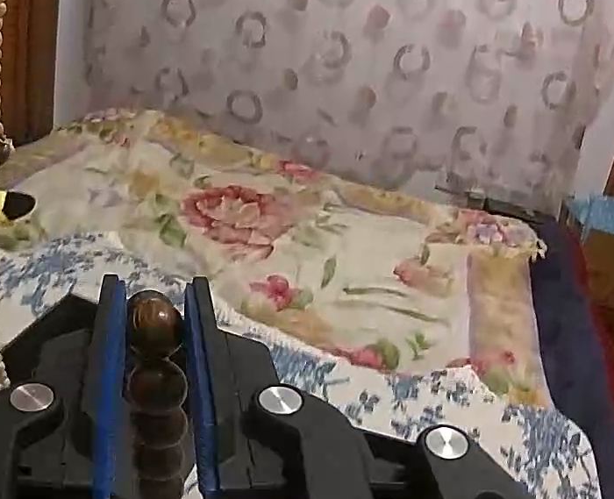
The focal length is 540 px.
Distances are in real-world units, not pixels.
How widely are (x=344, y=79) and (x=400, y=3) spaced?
1.235 ft

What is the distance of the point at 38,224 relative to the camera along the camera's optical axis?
93.4cm

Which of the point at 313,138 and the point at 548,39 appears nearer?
the point at 548,39

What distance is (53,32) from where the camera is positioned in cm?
191.5

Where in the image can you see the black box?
[6, 358]

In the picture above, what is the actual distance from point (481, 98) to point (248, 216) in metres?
1.224

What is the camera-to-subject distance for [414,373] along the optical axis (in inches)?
34.26

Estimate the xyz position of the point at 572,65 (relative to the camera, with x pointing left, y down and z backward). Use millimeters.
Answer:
(-1075, -636, -1842)

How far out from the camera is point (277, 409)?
83mm

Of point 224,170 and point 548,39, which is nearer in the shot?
point 224,170

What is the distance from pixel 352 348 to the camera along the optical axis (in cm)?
89.4

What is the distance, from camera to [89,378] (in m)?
0.082

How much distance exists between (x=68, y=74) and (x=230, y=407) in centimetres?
246.2

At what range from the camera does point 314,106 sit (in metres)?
2.117

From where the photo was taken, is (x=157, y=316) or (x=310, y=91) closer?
(x=157, y=316)

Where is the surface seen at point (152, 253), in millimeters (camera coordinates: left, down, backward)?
(291, 11, -997)

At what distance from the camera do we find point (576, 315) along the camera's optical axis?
1.112 m

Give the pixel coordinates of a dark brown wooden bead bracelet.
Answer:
(156, 412)

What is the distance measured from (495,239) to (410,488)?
1.362 m
